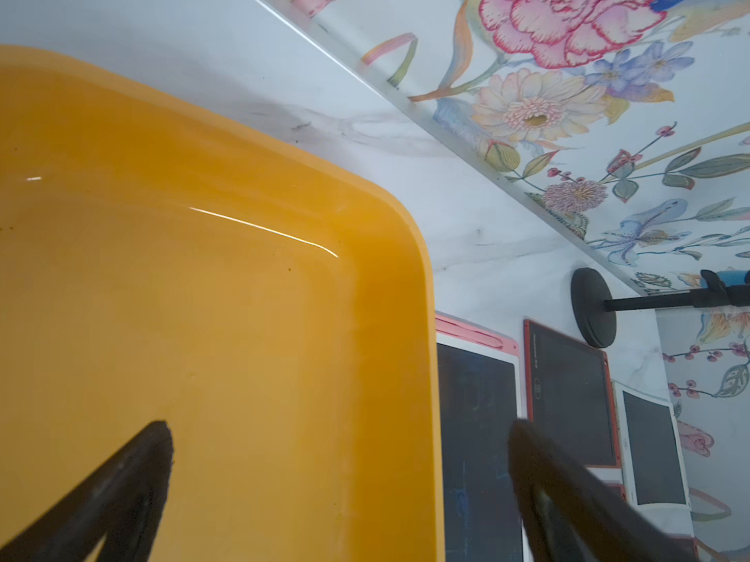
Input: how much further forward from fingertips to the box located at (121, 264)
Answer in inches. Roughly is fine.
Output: Approximately 4 in.
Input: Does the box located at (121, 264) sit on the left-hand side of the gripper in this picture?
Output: Yep
